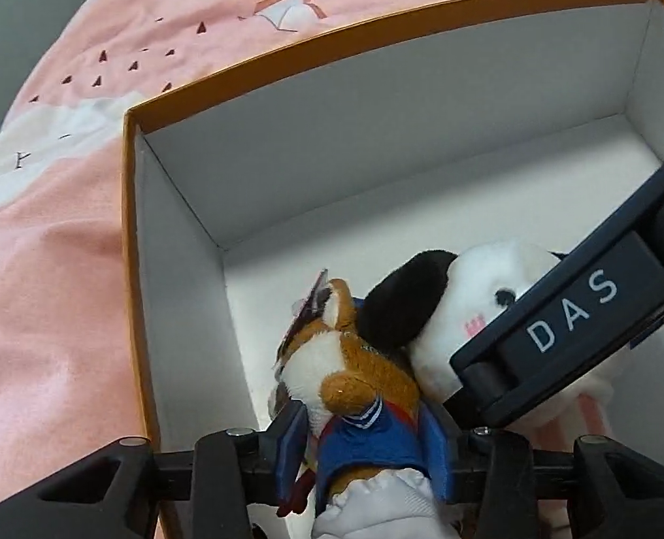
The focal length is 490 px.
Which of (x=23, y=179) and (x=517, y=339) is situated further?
(x=23, y=179)

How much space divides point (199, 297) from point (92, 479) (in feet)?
0.47

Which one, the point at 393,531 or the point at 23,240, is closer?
the point at 393,531

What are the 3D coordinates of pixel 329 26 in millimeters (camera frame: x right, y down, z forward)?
(-4, -200, 364)

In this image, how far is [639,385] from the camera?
7.57 inches

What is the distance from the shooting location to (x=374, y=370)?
14.0 centimetres

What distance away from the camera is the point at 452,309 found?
0.15 meters

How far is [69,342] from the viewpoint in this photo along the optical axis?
0.18m

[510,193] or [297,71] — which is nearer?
[297,71]

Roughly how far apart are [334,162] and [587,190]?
0.493 feet

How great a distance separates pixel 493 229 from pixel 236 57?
0.839ft

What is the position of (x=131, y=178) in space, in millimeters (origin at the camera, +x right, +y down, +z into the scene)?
(-81, -37, 183)

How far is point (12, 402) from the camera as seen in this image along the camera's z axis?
6.35 inches

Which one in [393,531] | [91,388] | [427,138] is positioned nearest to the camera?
[393,531]

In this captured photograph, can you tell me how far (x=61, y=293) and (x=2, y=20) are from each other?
5.253ft

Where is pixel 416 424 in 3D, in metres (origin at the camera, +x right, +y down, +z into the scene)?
(0.023, 0.043, 0.128)

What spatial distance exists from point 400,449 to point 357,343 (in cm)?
4.0

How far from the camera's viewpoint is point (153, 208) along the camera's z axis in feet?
0.65

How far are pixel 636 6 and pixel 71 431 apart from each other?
343 mm

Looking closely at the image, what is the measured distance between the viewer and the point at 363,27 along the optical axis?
19.8cm

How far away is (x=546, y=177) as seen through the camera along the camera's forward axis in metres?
0.27

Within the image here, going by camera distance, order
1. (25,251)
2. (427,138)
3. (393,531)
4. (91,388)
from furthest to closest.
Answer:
1. (427,138)
2. (25,251)
3. (91,388)
4. (393,531)

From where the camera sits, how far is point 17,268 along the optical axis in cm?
19.9
